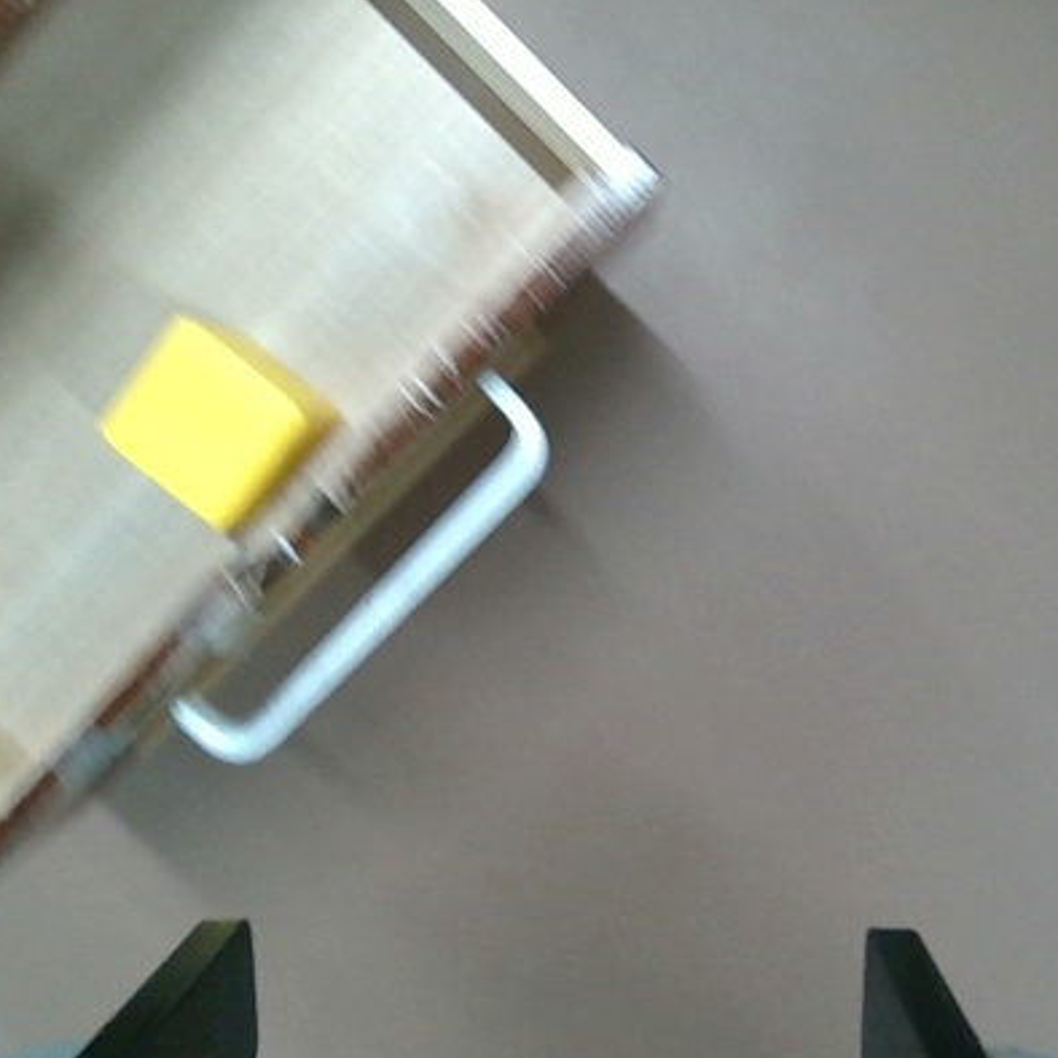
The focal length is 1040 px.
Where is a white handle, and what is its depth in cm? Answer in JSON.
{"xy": [508, 479], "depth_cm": 35.5}
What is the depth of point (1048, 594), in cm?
49.5
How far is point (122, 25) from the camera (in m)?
0.365
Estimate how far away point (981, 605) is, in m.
0.497
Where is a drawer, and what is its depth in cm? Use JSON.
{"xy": [283, 135], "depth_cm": 37.2}
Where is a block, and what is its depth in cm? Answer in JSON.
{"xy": [210, 417], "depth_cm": 33.7}
